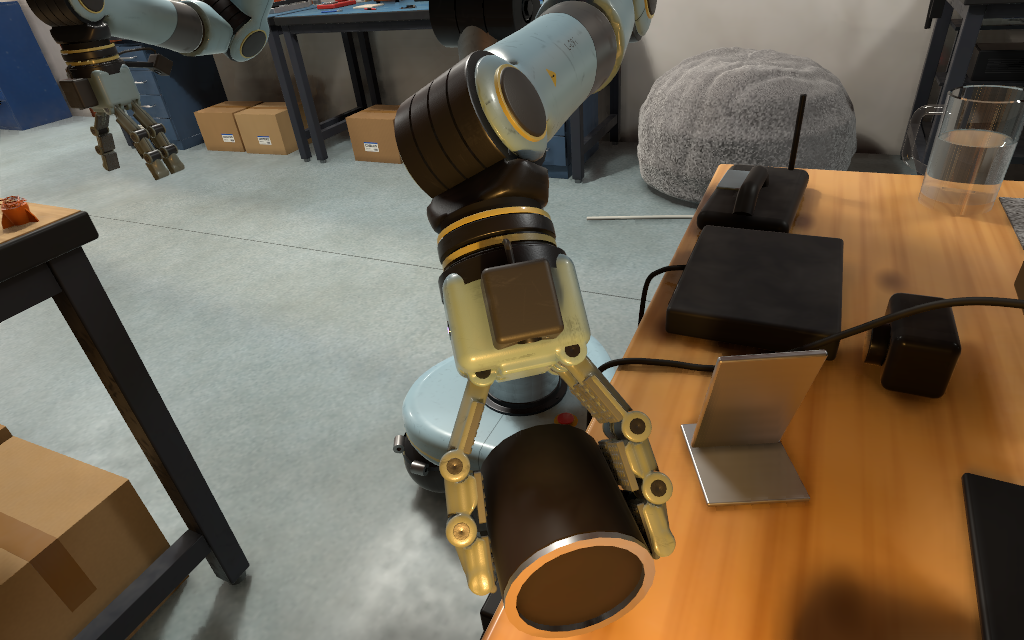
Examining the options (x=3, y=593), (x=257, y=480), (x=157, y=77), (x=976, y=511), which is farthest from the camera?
(x=157, y=77)

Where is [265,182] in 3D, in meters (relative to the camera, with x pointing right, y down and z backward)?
(-1.434, -0.800, -3.477)

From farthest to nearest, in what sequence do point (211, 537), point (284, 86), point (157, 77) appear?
point (157, 77) → point (284, 86) → point (211, 537)

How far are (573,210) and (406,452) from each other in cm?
169.5

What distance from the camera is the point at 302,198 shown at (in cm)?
319.4

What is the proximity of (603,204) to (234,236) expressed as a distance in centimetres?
174.8

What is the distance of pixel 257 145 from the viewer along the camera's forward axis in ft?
12.998

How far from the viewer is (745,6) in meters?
2.915

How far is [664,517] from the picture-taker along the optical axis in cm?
28.0

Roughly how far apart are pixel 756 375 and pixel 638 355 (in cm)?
18.8

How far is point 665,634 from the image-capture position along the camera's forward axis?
0.341 m

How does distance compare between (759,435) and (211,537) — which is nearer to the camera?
(759,435)

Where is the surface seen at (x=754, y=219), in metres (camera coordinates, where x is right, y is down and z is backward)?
(0.294, -0.122, -0.724)

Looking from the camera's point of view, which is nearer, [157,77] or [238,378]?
[238,378]

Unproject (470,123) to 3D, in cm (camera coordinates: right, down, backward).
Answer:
(-2.0, -9.7, -29.5)

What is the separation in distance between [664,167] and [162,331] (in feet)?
6.921

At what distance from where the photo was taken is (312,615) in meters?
1.179

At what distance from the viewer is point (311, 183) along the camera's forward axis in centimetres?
338.9

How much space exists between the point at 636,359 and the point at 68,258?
0.809 m

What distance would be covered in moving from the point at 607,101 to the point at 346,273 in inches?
75.70

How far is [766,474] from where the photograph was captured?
0.425 metres

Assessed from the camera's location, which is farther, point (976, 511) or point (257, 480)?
point (257, 480)

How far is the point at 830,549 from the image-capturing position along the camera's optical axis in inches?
14.81
